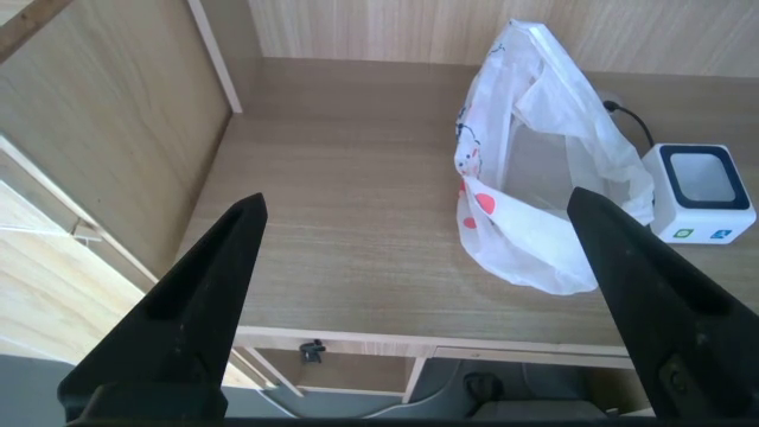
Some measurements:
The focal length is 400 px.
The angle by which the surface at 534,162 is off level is 1 degree.
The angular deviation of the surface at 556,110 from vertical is 16 degrees.
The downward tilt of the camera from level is 55 degrees.
